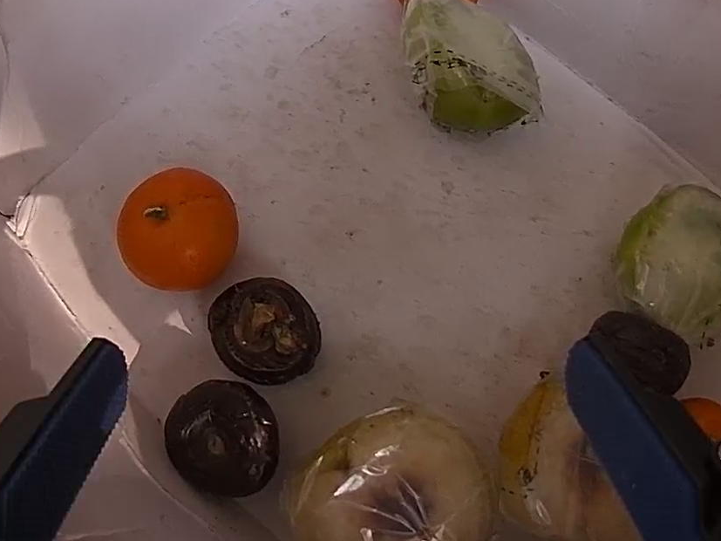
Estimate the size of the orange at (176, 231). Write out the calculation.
Real span ≈ 4.2 cm
Edges: (176, 167), (176, 290)
Apparent span = 290 - 167 = 123 px
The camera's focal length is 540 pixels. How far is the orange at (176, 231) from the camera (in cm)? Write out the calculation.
Depth = focal length × real span / apparent span = 540 × 4.2 / 123 = 18.4 cm
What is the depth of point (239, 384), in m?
0.165
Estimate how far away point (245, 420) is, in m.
0.156
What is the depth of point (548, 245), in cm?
20.5
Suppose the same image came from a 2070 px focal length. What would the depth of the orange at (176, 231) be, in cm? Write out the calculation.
Depth = focal length × real span / apparent span = 2070 × 4.2 / 123 = 70.7 cm
